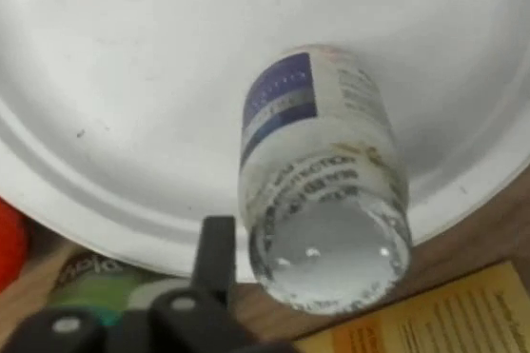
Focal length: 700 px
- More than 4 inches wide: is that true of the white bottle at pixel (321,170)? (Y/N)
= N
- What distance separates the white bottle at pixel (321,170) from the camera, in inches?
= 6.5
